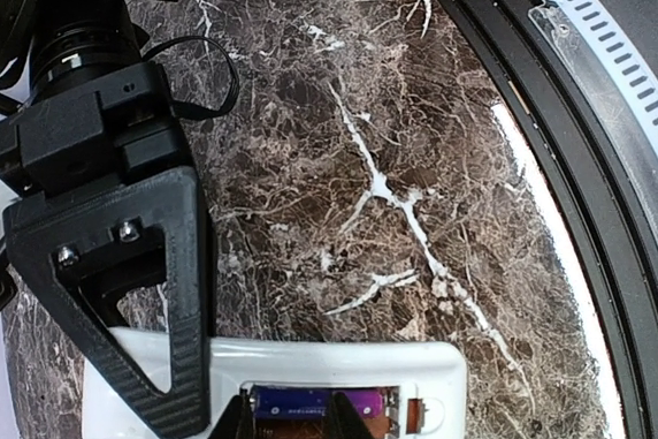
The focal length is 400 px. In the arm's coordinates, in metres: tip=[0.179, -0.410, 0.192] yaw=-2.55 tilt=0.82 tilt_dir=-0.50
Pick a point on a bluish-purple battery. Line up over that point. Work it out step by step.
Bluish-purple battery: at (275, 402)
Going straight down, the gripper lands at: (306, 400)
Error right in the picture ≈ -0.008 m
Error up in the picture ≈ -0.001 m
Picture right, in the arm's axes = (cos(yaw), sin(yaw)) = (cos(-2.55), sin(-2.55)) = (-0.830, -0.558)
Picture up, in the arm's axes = (-sin(yaw), cos(yaw)) = (0.558, -0.830)
Move = error right × picture right + error up × picture up = -0.008 × (-0.830, -0.558) + (-0.001) × (0.558, -0.830) = (0.006, 0.005) m
New position = tip + move = (0.179, -0.410) + (0.006, 0.005) = (0.185, -0.405) m
Length of the move = √(0.006² + 0.005²) = 0.008 m
Lined up before moving (within 0.02 m)? 0.008 < 0.02, so yes
